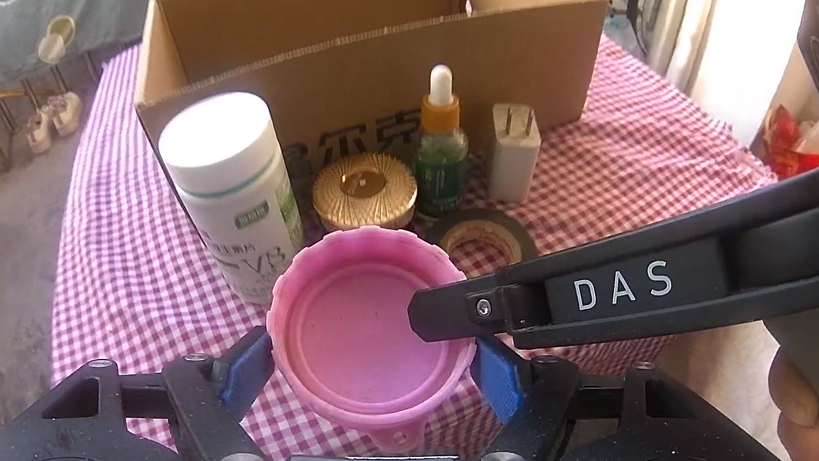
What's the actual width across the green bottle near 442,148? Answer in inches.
1.0
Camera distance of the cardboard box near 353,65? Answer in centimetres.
21.3
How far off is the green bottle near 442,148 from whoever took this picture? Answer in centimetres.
22.1
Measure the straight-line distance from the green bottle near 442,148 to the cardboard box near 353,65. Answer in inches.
2.4
